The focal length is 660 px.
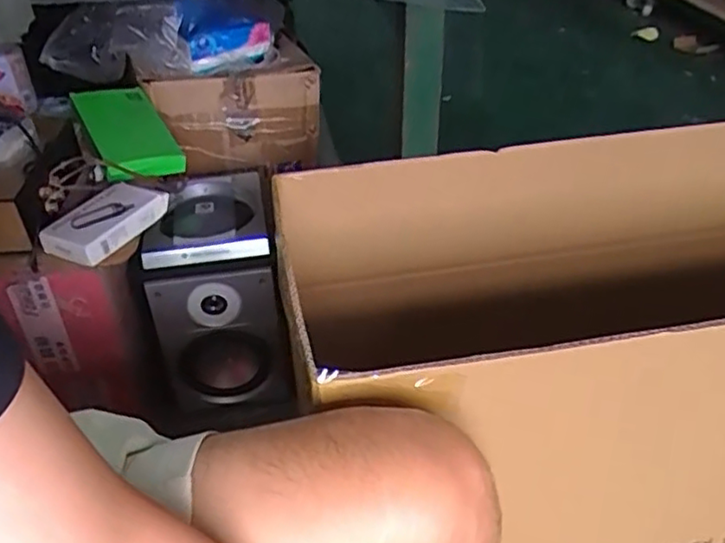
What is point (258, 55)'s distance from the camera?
3.312 feet

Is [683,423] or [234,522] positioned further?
[683,423]

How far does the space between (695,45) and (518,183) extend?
1795 millimetres

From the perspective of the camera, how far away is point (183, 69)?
960 millimetres

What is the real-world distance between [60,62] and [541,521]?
0.910 metres

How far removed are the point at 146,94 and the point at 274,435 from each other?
68.4cm

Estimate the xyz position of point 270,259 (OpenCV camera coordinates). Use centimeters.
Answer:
(-11.1, -1.4, 79.7)

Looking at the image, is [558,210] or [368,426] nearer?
[368,426]

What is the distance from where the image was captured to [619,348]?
0.469 m

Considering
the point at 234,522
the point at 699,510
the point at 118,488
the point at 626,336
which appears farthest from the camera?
the point at 699,510

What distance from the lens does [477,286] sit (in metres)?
0.805

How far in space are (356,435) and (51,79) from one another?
878mm

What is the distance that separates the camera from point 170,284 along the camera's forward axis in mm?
772

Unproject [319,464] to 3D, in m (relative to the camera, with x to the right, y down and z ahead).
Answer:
(-0.025, 0.113, 0.384)

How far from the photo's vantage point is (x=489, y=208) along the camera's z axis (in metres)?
0.734

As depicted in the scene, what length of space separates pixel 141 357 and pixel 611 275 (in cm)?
59.9

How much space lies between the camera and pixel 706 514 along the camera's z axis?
64.5 centimetres

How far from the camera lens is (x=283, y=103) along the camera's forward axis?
1.037m

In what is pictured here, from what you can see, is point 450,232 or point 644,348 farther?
point 450,232

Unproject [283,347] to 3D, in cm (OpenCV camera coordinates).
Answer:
(-10.1, 9.7, 84.1)

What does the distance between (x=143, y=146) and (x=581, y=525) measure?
69.1 cm

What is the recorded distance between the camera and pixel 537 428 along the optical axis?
531mm

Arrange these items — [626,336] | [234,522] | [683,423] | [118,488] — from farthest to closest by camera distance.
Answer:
[683,423] → [626,336] → [234,522] → [118,488]
